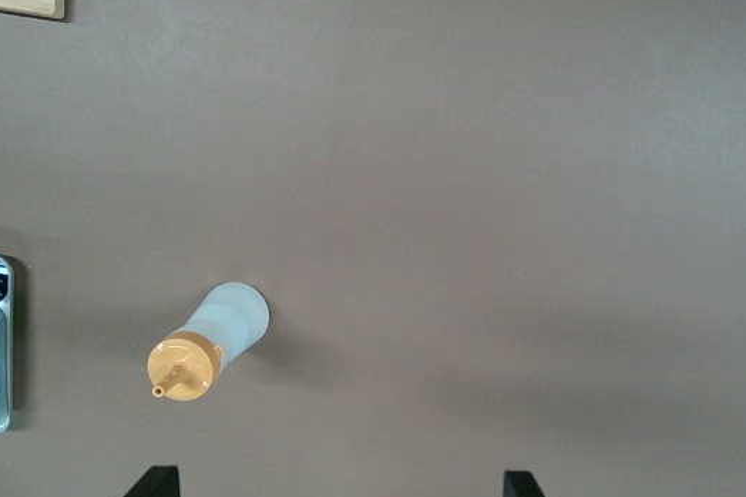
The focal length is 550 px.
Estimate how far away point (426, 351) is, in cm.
59.1
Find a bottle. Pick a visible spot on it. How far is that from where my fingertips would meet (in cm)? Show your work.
Where the fingertips would meet: at (345, 482), depth ≈ 16.4 cm
Bottle: at (228, 322), depth ≈ 49.9 cm
Ahead = object depth - fingertip depth = 49.9 - 16.4 = 33.5 cm
Right of the fingertips ≈ -12.8 cm
Down from the fingertips ≈ -2.3 cm
Straight-line distance = √(ahead² + right² + down²) = √(33.5² + (-12.8)² + (-2.3)²) = 35.9 cm
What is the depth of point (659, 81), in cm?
52.2
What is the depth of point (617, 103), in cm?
52.8
